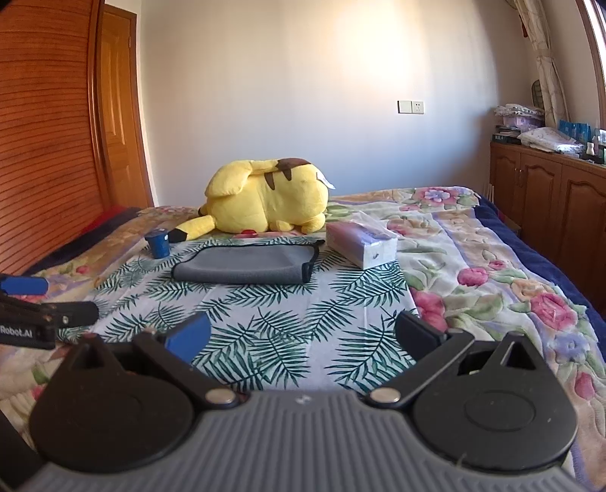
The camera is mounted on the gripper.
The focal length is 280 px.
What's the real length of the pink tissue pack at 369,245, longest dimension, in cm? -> Approximately 15.3 cm.
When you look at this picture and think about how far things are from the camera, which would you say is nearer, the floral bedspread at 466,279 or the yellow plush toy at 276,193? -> The floral bedspread.
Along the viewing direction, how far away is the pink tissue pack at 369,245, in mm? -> Approximately 520 mm.
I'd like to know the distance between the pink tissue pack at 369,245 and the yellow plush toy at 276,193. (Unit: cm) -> Approximately 38.1 cm.
